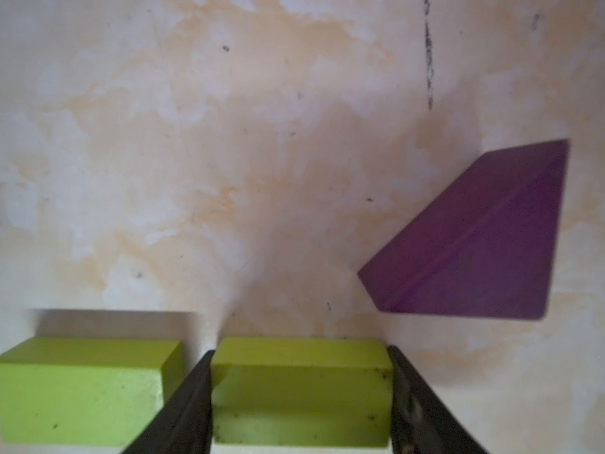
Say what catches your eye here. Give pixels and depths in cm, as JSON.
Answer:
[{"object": "lime block", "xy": [301, 397], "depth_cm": 8.3}]

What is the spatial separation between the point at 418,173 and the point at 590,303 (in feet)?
0.25

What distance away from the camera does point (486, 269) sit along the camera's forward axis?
0.206 feet

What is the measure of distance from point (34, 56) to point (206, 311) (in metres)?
0.10

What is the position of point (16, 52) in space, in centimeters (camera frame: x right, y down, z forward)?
(-9.8, -5.5, 8.1)

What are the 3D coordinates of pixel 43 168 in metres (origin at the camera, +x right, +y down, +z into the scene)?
(-0.093, -0.020, 0.087)

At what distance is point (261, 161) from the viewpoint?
87mm

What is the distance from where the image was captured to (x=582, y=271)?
93mm

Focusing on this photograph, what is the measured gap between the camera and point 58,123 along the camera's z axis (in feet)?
0.28

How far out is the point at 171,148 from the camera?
8.6 cm

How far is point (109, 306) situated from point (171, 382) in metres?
0.04

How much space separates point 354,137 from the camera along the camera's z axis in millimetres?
86

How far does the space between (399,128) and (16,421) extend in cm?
16.1

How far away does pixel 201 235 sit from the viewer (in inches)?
3.56

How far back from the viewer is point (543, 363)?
9.8cm
